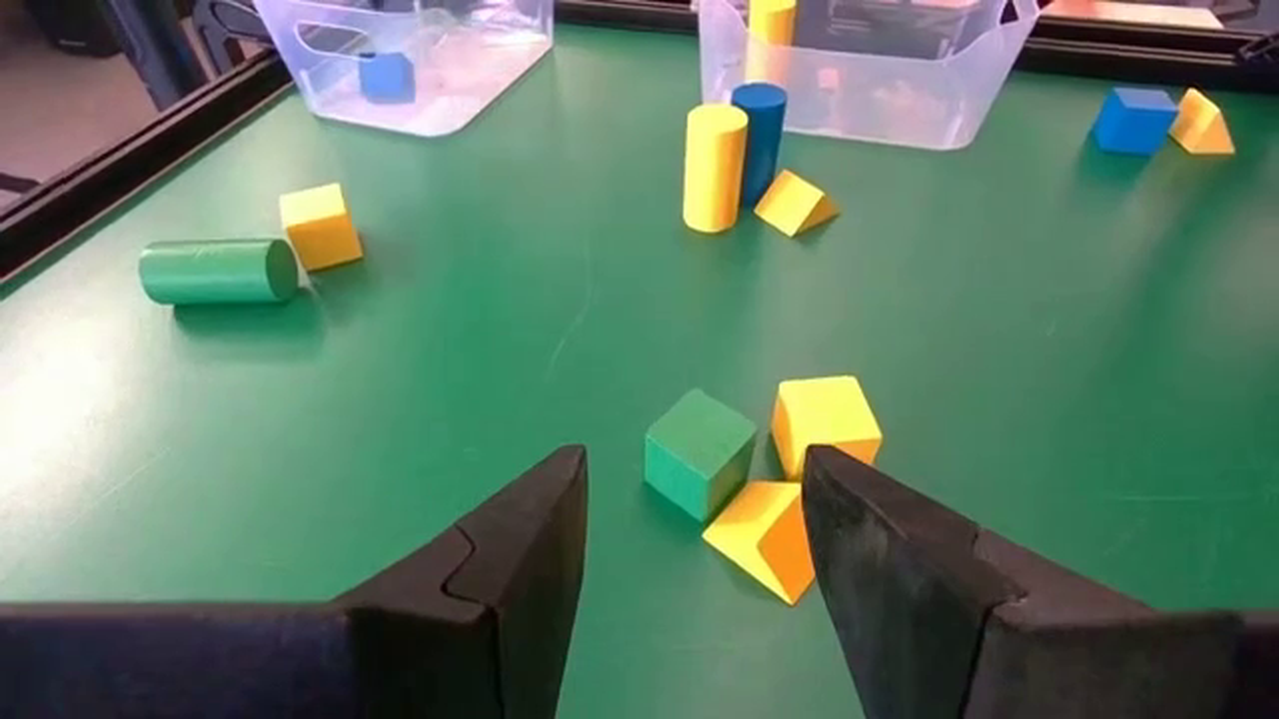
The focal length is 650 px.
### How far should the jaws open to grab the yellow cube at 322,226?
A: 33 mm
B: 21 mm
A: 33 mm

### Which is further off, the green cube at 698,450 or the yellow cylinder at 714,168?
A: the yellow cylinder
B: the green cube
A: the yellow cylinder

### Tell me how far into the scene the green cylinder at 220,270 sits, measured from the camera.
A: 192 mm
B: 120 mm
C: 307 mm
C: 307 mm

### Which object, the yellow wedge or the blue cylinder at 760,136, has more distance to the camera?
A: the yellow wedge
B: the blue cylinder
B: the blue cylinder

